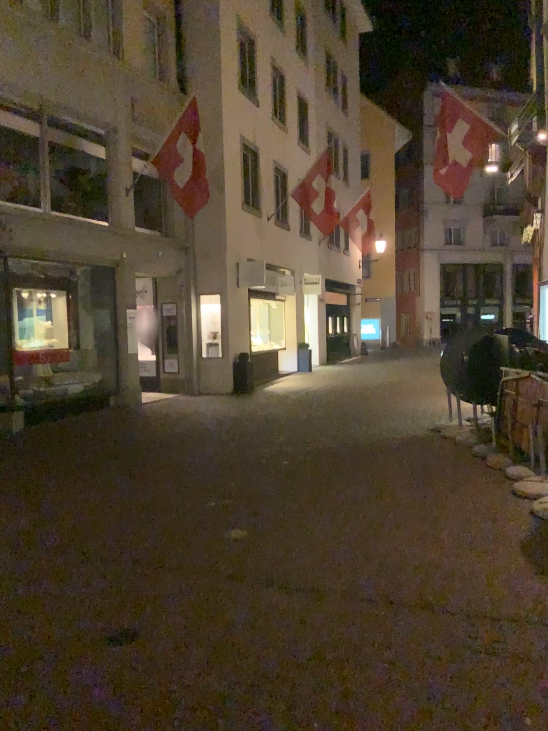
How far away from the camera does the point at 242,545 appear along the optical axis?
162 inches

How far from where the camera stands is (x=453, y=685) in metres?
2.41

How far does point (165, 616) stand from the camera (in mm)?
3211

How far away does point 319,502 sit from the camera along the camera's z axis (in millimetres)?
4852

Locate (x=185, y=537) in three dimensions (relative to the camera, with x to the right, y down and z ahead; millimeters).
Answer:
(-627, 1288, 4379)

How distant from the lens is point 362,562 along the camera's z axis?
3641mm

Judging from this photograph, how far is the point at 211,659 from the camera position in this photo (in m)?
2.77

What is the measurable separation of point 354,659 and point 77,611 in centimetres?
161

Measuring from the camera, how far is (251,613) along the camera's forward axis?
10.3 ft

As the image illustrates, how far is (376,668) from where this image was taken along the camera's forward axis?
102 inches

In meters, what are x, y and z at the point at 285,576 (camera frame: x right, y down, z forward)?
(0.07, 1.28, 3.55)

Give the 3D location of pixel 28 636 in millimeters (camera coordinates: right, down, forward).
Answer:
(-1259, 1439, 3141)

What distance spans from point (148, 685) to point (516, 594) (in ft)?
6.00

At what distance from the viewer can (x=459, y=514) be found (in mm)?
4297
